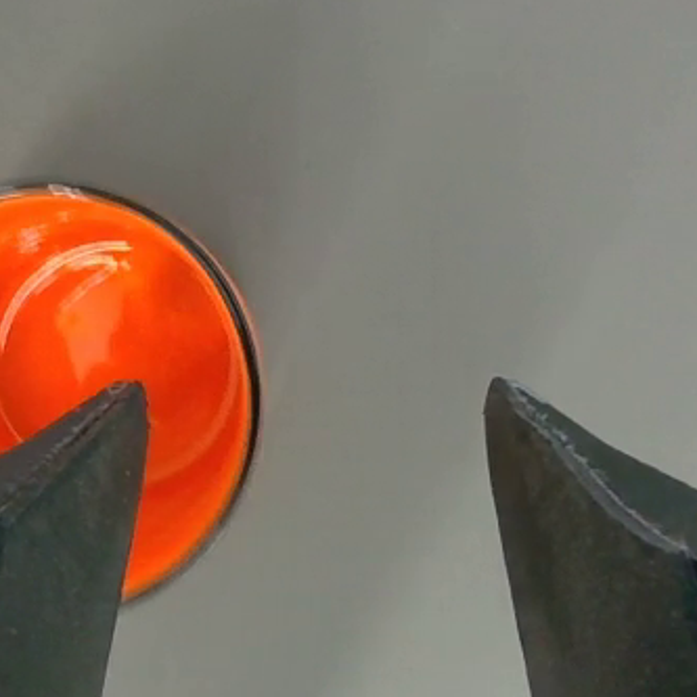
1. Give the distance from the end effector fingertips to the orange cup. (in centimetres)
Around 12.6 centimeters.
